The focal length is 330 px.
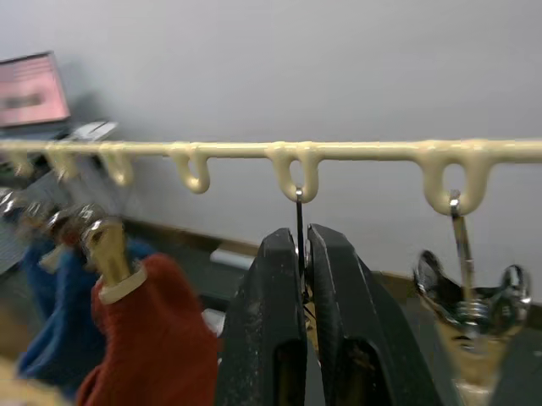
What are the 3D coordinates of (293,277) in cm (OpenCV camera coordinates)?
(0.5, 1.7, 7.3)

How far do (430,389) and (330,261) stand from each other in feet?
0.101

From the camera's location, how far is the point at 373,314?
0.064 metres

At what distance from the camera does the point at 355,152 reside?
11.2 cm

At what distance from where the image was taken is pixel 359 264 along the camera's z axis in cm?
7.7

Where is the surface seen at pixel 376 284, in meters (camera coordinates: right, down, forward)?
(0.023, 0.018, 0.072)

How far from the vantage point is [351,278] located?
0.072 meters

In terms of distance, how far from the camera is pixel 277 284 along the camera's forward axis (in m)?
0.070

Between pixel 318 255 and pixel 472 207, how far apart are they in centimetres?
6.0

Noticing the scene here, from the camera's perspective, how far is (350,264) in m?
0.076

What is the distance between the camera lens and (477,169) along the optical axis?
0.099 meters

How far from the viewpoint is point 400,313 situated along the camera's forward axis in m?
0.067

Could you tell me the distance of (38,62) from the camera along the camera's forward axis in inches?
37.31

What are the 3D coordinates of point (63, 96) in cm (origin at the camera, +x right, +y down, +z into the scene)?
(-62.2, -31.6, 97.5)
